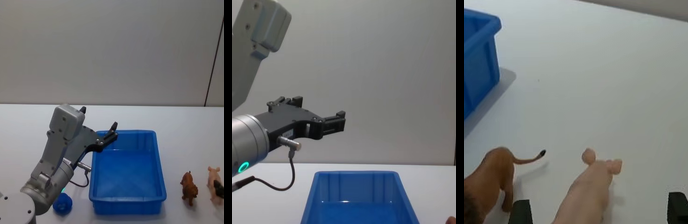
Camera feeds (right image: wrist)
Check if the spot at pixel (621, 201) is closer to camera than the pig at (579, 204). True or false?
False.

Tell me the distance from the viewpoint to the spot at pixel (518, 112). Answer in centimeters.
~33.8 cm.

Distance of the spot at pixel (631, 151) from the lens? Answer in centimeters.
~30.2 cm.

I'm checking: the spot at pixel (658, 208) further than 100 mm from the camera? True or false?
True.

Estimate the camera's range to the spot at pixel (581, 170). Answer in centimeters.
~28.5 cm.

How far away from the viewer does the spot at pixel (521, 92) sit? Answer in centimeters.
~36.2 cm.

